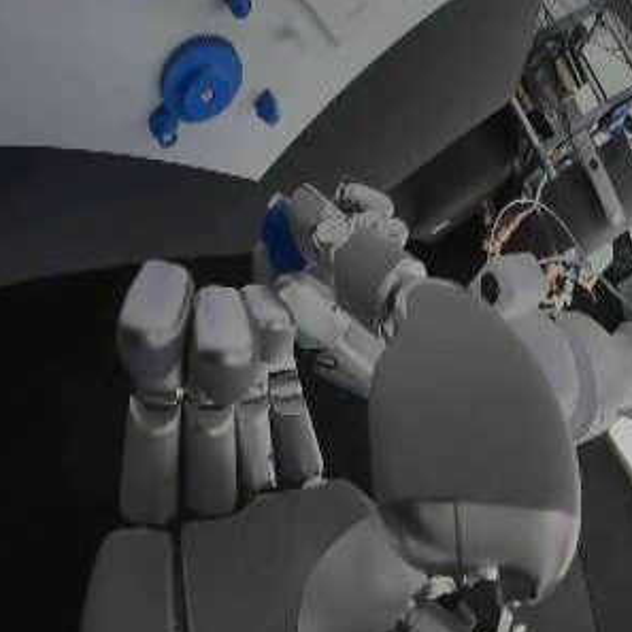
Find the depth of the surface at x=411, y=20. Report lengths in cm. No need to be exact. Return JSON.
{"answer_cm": 21}

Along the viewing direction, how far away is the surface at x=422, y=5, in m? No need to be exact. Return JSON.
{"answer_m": 0.20}

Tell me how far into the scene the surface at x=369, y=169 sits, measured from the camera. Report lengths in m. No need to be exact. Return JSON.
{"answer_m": 0.51}

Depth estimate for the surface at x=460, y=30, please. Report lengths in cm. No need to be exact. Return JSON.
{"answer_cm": 25}

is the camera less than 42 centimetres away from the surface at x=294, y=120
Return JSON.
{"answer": true}

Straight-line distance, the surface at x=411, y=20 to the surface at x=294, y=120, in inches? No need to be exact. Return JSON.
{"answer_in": 6}

